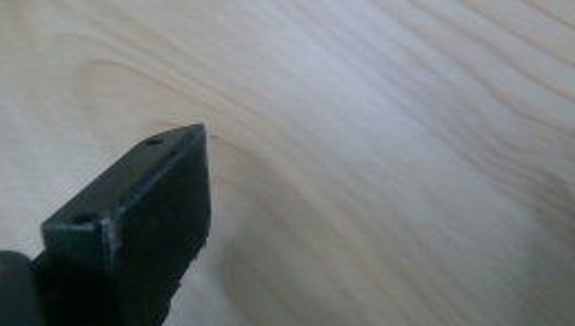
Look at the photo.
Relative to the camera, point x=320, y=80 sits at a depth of 13 centimeters.
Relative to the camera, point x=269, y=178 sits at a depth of 12 centimeters.
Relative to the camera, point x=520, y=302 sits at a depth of 10 centimeters.
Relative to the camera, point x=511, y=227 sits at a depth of 10 centimeters.
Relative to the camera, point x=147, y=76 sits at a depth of 14 centimeters.
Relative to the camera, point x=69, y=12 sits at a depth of 16 centimeters.
